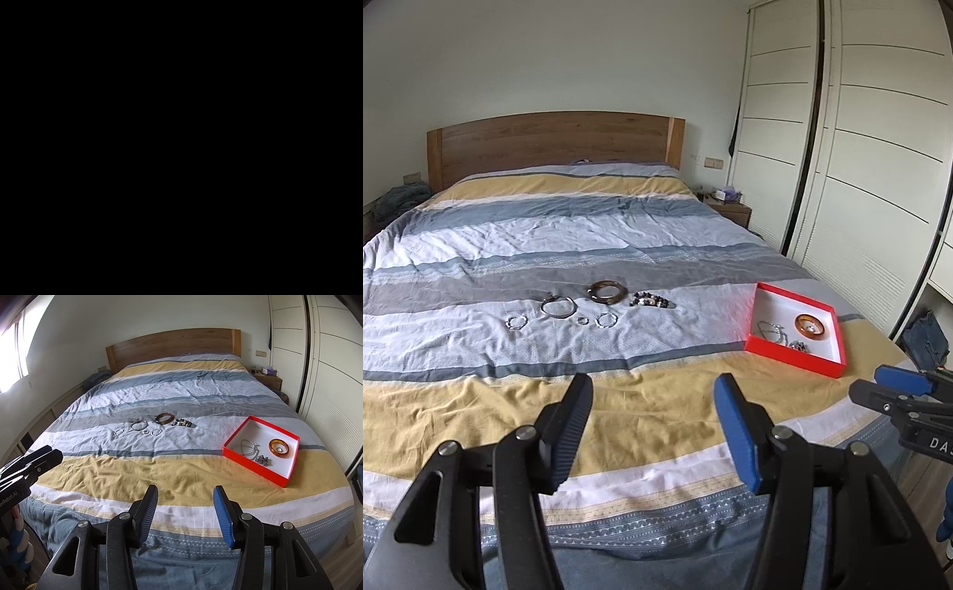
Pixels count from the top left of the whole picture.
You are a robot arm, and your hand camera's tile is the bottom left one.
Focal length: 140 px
Along the viewing direction, how far away is the red box at column 252, row 466? Give it in cm. Round it.
Answer:
34 centimeters
Need the closer of the spot at column 170, row 446 and the nightstand at column 268, row 379 to the camera.
Answer:
the spot at column 170, row 446
How far does the nightstand at column 268, row 379 sit from the red box at column 252, row 466? Give it in cm. Round it.
Answer:
164 centimeters
Say the depth of the spot at column 178, row 458. Give it in cm. Round it.
Answer:
42 centimeters
From the camera, how far is the spot at column 235, row 542? Give it in cm. Round it.
Answer:
6 centimeters
depth from camera for the spot at column 166, row 391
Give it in cm. Round it.
Answer:
87 centimeters
Along the viewing direction, how far away is the spot at column 224, row 473? Give it in cm. Round it.
Answer:
36 centimeters
